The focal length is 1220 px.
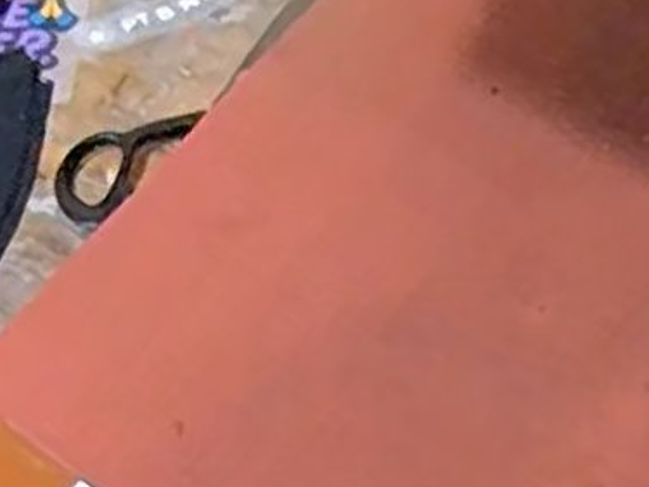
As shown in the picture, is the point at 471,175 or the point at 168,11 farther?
the point at 168,11

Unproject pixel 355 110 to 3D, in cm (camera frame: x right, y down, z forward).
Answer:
(1.0, -4.6, 43.6)

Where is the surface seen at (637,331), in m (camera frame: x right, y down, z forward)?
(0.097, 0.028, 0.399)

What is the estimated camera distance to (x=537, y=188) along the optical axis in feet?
1.415

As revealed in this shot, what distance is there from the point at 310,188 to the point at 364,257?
0.030 m

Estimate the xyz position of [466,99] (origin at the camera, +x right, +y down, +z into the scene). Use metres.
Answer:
(0.049, -0.050, 0.447)

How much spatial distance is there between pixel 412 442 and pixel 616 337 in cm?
7.5

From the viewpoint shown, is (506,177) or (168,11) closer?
(506,177)

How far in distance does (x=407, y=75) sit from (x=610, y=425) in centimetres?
14.5

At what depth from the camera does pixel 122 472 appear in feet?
1.158

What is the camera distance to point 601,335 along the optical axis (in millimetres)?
398

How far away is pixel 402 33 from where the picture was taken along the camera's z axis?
0.459m

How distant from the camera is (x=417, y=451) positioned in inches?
14.61

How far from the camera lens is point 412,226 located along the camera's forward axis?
16.37 inches

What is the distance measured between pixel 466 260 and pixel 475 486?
0.080m

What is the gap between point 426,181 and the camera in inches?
16.77

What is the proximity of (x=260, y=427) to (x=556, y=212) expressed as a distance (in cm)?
13.0

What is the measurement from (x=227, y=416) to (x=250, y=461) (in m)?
0.016

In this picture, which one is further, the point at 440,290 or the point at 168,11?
the point at 168,11

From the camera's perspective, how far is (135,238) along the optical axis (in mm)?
390

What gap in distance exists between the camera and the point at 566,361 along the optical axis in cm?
39.3
